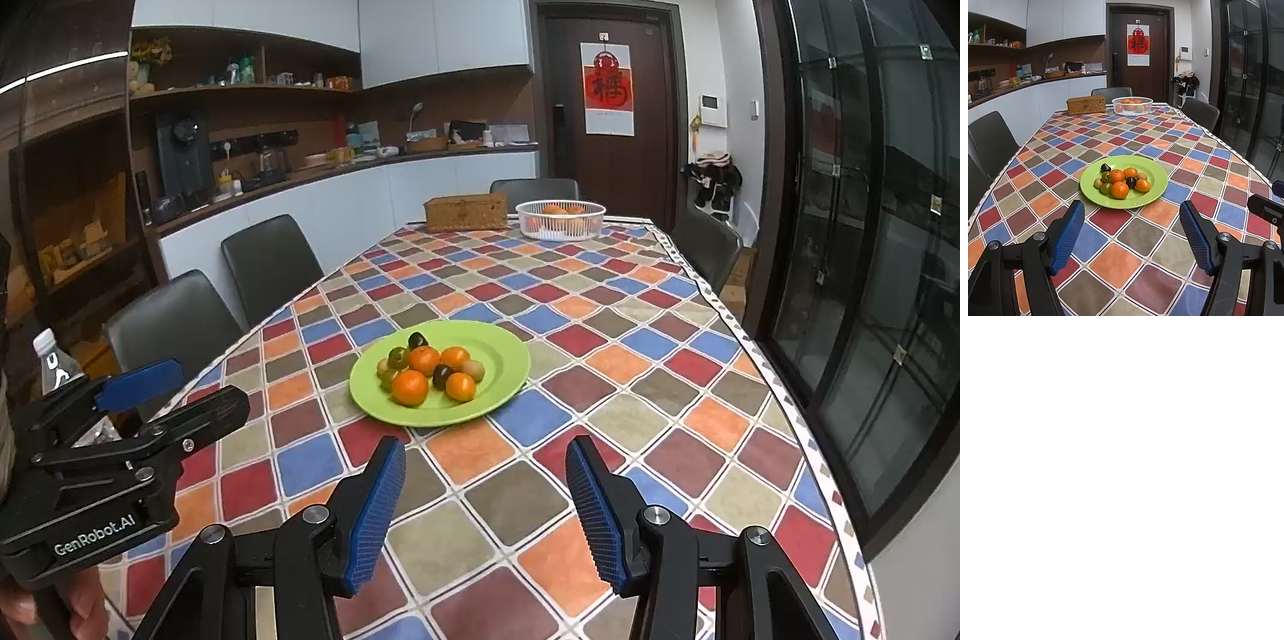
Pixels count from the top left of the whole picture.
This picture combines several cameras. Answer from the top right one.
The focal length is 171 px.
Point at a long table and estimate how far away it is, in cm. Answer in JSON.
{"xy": [1134, 248], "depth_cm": 27.2}
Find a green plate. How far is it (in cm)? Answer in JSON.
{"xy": [1151, 174], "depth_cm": 45.3}
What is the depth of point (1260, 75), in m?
1.099
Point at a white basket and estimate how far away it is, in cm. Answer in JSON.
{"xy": [1133, 106], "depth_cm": 95.9}
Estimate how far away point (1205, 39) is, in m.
1.641
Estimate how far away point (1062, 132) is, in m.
0.771
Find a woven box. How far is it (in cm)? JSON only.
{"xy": [1086, 104], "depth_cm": 102.8}
